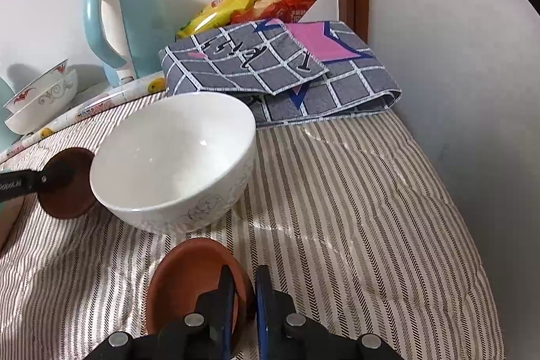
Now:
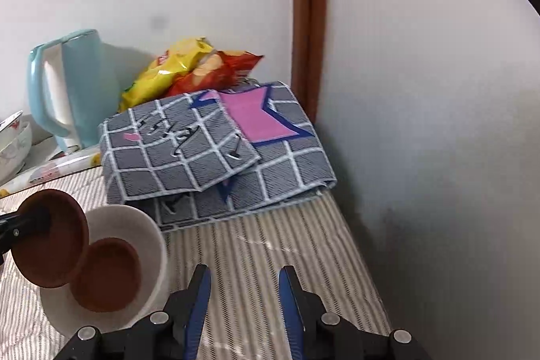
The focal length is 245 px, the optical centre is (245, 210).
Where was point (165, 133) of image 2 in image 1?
[232, 52]
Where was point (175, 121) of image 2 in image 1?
[241, 42]
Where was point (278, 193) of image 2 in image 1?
[349, 100]
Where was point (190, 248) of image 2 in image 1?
[266, 145]
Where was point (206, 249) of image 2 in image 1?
[282, 147]
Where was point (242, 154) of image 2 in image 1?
[311, 67]
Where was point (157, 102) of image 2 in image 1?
[220, 28]
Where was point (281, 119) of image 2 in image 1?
[343, 44]
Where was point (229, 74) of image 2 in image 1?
[287, 10]
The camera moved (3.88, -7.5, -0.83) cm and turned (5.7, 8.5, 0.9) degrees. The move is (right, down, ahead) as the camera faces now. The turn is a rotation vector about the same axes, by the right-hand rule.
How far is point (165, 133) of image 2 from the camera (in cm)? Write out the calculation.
In image 1: (232, 52)
Lens distortion: too large to triangulate
Depth by eye: about 27.9 cm
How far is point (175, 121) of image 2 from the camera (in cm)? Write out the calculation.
In image 1: (241, 42)
Lens distortion: too large to triangulate
Depth by eye: about 28.1 cm
